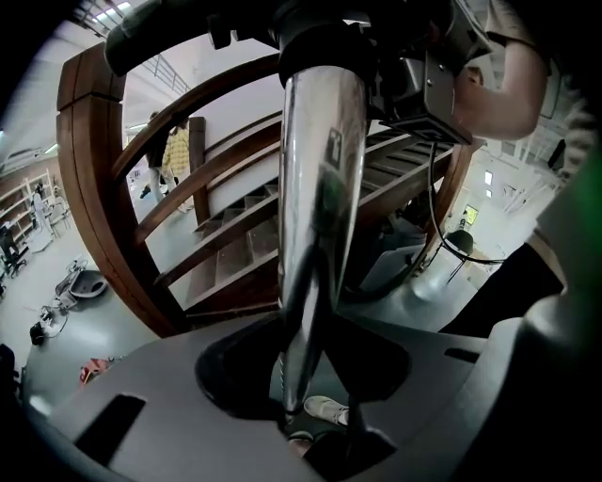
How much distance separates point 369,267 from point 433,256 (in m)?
1.80

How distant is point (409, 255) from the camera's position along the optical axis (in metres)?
0.89

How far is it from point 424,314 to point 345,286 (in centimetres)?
103.9

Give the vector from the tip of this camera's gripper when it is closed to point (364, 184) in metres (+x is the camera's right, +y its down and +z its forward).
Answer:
(0.404, -0.431, 0.723)

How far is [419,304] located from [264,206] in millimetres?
1811

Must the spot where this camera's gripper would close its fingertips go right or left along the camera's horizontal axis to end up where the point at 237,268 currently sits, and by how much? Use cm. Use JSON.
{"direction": "left", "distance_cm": 41.1}

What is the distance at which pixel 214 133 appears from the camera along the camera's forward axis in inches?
44.97

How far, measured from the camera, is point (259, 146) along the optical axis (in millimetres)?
321

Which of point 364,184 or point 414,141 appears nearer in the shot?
point 414,141

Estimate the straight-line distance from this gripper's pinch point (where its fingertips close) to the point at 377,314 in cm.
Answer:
135.2

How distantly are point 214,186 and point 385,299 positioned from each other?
7.356 feet

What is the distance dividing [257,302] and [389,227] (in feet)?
3.17

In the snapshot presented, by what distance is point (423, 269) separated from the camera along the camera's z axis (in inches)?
64.67

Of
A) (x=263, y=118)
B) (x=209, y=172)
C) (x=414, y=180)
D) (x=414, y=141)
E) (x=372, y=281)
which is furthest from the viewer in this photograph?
(x=263, y=118)

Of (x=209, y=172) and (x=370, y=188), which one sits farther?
(x=370, y=188)

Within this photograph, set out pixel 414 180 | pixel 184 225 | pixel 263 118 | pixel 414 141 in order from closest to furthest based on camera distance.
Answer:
1. pixel 414 141
2. pixel 414 180
3. pixel 263 118
4. pixel 184 225

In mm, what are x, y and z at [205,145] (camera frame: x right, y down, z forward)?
(-1013, -1039, 1175)

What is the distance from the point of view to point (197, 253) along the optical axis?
0.43m

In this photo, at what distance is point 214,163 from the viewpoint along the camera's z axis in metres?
0.31

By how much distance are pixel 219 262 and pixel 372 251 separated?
40.42 inches

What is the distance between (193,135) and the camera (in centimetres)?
100.6

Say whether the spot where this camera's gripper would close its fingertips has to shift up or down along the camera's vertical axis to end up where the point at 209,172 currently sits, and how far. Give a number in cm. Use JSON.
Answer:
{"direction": "up", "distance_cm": 23.7}

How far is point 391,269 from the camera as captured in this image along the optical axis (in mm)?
940

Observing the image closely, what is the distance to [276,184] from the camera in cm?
162.5

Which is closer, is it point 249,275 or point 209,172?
point 209,172

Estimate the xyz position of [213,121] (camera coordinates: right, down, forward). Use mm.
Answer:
(-908, -1257, 1071)

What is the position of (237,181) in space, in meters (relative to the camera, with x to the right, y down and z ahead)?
(-0.745, -0.728, 1.527)
